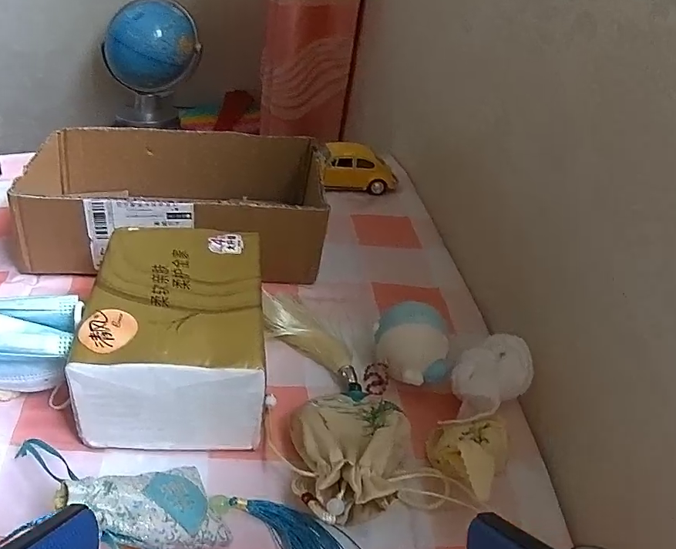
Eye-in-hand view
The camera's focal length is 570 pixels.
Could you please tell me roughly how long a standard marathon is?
About 42.2 kilometres

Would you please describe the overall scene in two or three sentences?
Various items are spread over a table with a red and white checked cloth, next to a plain wall. There are boxes, blue face masks, small fabric pouches with cords or tassels, and some soft round items. A globe and a yellow toy car can be seen further back.

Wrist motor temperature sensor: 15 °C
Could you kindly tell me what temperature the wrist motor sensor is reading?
The wrist motor temperature sensor reads 15 °C.

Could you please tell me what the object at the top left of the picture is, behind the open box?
It is a blue globe on a stand.

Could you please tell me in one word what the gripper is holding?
Nothing

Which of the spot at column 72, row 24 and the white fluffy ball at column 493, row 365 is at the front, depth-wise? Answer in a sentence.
The nearer one is the white fluffy ball at column 493, row 365.

